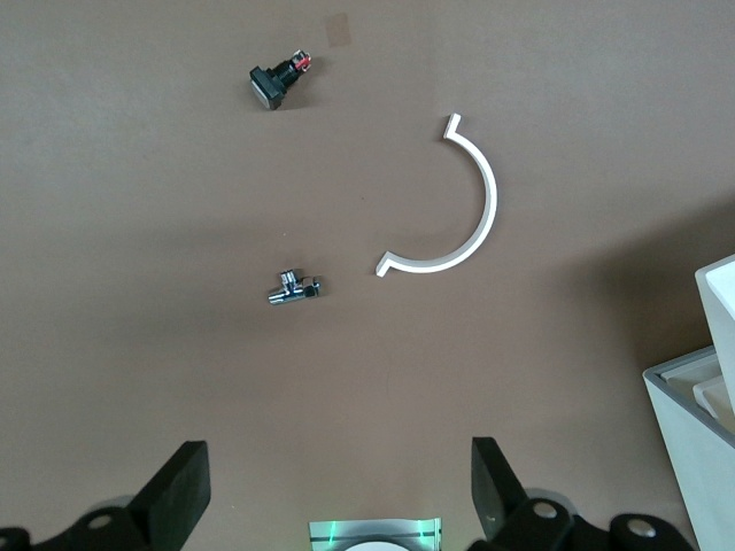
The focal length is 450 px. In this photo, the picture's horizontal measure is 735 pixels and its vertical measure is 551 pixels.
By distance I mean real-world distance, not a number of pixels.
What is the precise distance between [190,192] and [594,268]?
0.481 metres

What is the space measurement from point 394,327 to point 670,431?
0.365 m

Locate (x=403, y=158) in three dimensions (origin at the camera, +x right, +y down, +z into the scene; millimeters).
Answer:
(36, -135, 493)

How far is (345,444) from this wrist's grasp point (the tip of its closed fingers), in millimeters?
469

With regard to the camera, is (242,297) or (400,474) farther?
(400,474)

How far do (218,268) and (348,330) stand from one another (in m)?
0.173

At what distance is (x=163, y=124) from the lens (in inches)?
19.05

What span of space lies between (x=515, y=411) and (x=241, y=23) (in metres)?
0.560

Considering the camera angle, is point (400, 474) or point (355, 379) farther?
point (400, 474)

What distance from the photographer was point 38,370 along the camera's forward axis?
57.3 centimetres

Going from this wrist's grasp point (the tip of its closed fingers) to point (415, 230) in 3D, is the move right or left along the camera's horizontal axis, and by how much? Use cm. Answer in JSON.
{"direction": "right", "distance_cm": 6.1}

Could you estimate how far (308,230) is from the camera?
517mm

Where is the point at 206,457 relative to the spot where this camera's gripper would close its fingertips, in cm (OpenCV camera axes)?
(-4.8, 0.0, -0.7)

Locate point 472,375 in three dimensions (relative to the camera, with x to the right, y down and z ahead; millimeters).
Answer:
(130, 122, 571)

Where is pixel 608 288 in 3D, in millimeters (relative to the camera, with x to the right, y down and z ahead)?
(287, 10, 536)

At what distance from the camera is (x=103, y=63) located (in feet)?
1.530

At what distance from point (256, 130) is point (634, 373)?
1.808 ft

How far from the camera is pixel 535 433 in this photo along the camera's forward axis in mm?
597

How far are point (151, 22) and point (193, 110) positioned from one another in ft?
0.304

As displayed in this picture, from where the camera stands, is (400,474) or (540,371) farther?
(400,474)

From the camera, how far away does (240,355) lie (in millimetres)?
565

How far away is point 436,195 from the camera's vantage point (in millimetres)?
504

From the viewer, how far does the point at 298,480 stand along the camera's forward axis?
2.039 ft

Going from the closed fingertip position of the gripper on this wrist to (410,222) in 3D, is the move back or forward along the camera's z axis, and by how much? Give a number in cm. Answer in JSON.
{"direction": "forward", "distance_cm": 34.9}

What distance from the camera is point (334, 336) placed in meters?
0.557

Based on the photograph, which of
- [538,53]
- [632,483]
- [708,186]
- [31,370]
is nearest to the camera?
[538,53]

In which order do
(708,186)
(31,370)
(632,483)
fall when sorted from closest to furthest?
(708,186), (31,370), (632,483)
